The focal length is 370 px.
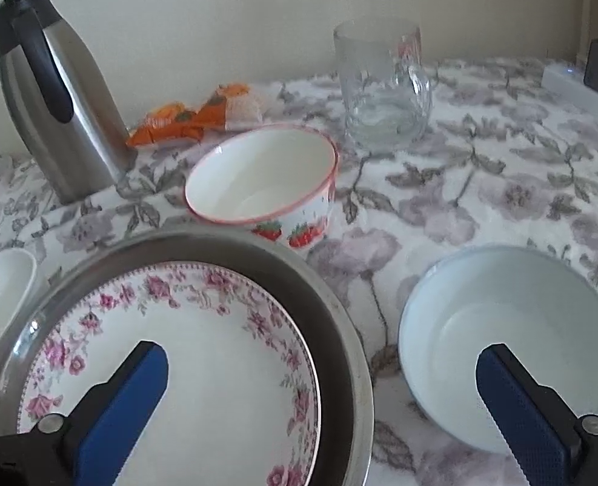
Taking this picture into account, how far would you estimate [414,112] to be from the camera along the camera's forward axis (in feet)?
1.038

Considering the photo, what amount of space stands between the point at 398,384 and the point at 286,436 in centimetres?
7.3

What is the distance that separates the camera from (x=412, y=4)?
45.1cm

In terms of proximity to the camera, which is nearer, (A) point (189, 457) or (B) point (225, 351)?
(A) point (189, 457)

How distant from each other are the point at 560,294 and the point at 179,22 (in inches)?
22.30

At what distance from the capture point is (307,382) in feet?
0.511

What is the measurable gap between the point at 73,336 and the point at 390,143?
309mm

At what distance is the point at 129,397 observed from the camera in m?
0.084

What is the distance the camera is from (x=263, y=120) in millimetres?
420

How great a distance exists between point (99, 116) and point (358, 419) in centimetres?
41.0

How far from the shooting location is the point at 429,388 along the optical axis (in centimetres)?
16.5

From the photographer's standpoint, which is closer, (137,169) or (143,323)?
(143,323)

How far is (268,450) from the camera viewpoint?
0.525 ft

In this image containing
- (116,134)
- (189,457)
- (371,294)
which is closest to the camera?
(189,457)

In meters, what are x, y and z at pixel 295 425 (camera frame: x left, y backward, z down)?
(0.002, -0.154, 0.082)

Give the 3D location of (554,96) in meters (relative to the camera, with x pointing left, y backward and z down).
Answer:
(-0.327, -0.370, -0.189)

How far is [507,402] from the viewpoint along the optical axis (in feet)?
0.263

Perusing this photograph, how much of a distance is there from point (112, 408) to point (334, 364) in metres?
0.103

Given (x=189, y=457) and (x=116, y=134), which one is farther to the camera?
(x=116, y=134)

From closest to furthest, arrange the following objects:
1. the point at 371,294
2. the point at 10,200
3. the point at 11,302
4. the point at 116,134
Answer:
the point at 371,294 < the point at 11,302 < the point at 116,134 < the point at 10,200

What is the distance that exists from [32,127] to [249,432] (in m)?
0.390

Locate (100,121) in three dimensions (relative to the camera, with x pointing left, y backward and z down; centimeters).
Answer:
(23.3, -37.4, -13.9)

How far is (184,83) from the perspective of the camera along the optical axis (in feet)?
1.758
